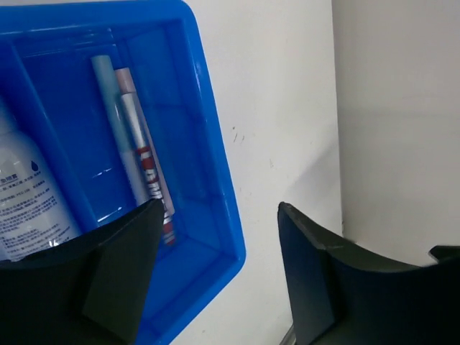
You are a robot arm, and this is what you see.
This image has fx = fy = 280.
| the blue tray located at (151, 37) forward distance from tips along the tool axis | 0.106m. |
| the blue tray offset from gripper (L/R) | Left 0.047m. |
